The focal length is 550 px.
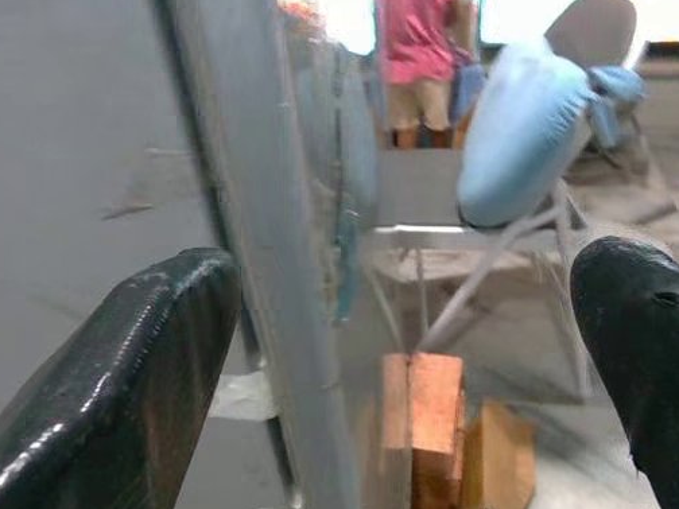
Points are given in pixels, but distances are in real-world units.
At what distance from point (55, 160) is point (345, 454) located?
0.719ft

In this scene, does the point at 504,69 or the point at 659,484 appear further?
the point at 504,69

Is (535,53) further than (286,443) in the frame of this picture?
Yes

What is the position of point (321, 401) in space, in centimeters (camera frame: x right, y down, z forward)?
(-0.9, 7.9, 29.7)

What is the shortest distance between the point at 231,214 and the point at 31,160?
0.272ft

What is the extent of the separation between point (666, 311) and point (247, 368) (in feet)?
0.779

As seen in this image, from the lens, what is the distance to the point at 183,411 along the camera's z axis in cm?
7.9

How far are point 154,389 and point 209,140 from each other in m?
0.161

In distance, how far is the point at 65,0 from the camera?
0.191 meters

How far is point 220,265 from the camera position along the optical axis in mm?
95

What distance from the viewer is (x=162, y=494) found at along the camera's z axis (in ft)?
0.241

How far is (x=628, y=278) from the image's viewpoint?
0.082 m

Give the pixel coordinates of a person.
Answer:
[418, 31]

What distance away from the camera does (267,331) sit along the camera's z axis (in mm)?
268

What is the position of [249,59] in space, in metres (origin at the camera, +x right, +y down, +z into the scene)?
(-0.032, -0.071, 0.200)

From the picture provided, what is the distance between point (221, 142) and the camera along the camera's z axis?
0.216 m

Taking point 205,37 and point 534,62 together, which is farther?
point 534,62

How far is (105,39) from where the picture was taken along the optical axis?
197 millimetres
